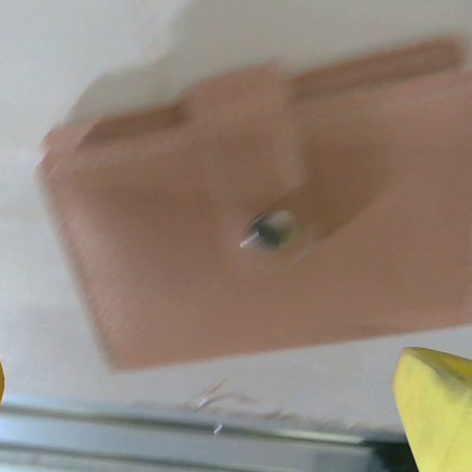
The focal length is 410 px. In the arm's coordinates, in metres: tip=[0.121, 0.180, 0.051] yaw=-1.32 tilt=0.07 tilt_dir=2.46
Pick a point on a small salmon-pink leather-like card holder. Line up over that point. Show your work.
Small salmon-pink leather-like card holder: at (175, 286)
Going straight down, the gripper lands at: (202, 311)
Offset right in the picture ≈ -0.007 m
Offset up in the picture ≈ 0.008 m
Picture right, in the arm's axes = (cos(yaw), sin(yaw)) = (cos(-1.32), sin(-1.32)) = (0.248, -0.969)
Picture up, in the arm's axes = (-sin(yaw), cos(yaw)) = (0.969, 0.248)
Move = offset right * picture right + offset up * picture up = -0.007 * (0.248, -0.969) + 0.008 * (0.969, 0.248) = (0.006, 0.009) m
New position = tip + move = (0.121, 0.180) + (0.006, 0.009) = (0.127, 0.189) m
Length of the move = sqrt(0.006^2 + 0.009^2) = 0.011 m
Lined up already (within 0.02 m)? 0.011 < 0.02, so yes
